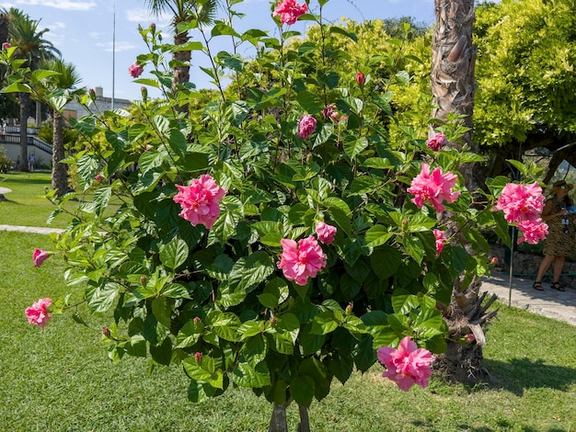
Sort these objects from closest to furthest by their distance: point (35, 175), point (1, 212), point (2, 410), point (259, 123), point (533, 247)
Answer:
point (259, 123) < point (2, 410) < point (533, 247) < point (1, 212) < point (35, 175)

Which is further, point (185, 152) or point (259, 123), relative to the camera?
point (259, 123)

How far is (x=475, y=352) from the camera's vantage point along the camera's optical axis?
197 inches

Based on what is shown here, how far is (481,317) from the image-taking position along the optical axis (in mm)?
5039

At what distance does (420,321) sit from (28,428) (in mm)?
3587

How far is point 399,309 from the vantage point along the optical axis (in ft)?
6.03

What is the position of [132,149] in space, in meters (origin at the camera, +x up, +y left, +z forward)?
(0.30, 0.70, 2.28)

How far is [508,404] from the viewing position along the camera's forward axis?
471 centimetres

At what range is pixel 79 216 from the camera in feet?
8.45

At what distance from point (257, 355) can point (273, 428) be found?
1.23 metres

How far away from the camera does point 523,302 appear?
837 cm

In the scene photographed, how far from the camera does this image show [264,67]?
2.60 meters

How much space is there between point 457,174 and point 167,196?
122cm

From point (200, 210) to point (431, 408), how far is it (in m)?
3.72

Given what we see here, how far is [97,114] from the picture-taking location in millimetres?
2162

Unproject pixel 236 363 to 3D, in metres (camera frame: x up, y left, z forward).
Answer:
(-0.56, 0.19, 1.92)

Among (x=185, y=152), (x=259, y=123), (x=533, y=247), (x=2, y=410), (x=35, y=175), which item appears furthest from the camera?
(x=35, y=175)

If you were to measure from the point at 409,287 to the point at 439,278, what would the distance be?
19cm

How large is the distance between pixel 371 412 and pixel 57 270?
6960mm

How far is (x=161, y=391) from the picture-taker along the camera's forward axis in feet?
15.2

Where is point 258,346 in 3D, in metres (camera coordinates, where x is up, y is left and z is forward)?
(-0.46, 0.11, 1.79)

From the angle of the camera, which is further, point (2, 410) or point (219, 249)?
point (2, 410)
